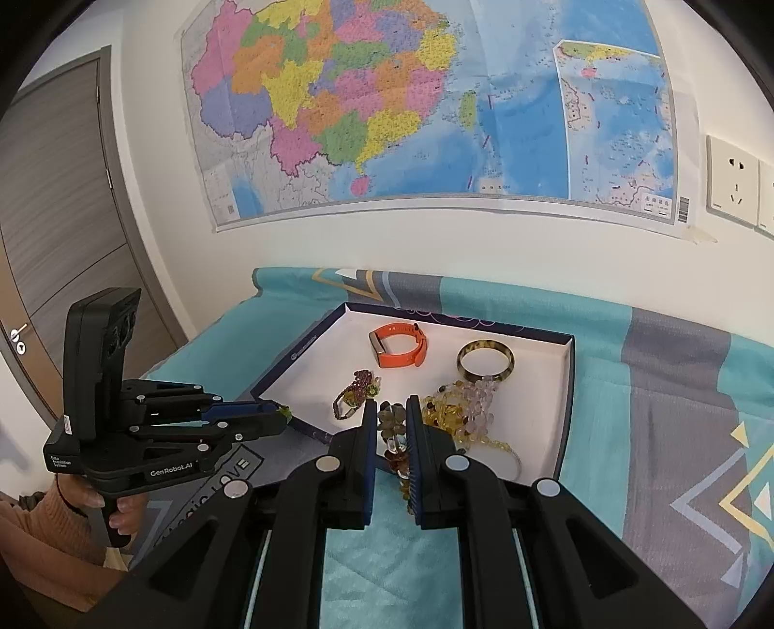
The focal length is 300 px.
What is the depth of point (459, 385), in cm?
28.0
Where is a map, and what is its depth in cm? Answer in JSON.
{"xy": [318, 105], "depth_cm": 32.8}
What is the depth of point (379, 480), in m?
0.221
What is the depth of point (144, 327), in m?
1.072
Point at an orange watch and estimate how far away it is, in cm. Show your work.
Position in the image: (415, 357)
Edges: (372, 346), (427, 343)
Span in the image = √((427 - 372)² + (346 - 343)²) = 55 px
Physical span ≈ 6.0 cm
Depth = focal length · physical span / span in the image = 300 · 6.0 / 55 = 32.7 cm
